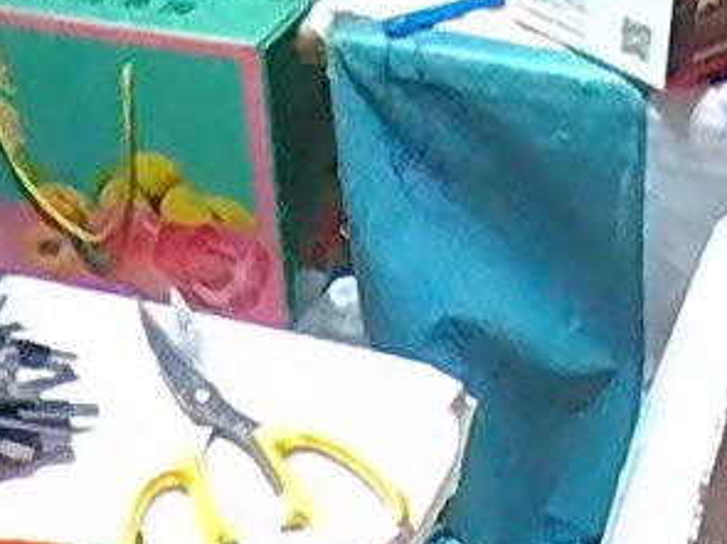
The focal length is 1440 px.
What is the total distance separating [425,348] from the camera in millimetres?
891

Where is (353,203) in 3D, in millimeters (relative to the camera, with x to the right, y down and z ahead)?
(-6, -41, 851)

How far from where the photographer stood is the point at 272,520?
516 millimetres

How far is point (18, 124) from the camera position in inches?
40.93

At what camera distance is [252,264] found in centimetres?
103.2

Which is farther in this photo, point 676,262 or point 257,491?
point 676,262

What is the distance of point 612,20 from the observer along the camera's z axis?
2.365 ft

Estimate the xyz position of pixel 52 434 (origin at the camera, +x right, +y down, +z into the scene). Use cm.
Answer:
(-11.8, 6.2, 55.5)

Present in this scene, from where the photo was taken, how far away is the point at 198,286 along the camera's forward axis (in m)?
1.068

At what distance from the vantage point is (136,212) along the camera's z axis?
105.0 centimetres

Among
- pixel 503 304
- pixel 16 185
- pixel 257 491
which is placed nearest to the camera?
pixel 257 491

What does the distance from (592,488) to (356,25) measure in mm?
335

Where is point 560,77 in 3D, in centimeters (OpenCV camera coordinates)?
(10.2, -10.0, 73.9)

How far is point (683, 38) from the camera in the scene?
0.702 m

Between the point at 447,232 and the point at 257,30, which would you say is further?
the point at 257,30

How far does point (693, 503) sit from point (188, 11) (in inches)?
21.25

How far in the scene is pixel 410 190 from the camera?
83.2 cm

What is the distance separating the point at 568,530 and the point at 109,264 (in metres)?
0.394

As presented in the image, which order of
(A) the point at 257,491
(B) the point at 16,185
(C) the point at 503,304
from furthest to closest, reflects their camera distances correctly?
(B) the point at 16,185 → (C) the point at 503,304 → (A) the point at 257,491

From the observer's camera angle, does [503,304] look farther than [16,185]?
No

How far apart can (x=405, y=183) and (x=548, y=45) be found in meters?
0.121

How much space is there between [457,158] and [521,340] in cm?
12.9

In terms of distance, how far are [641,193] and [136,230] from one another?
42.3 cm
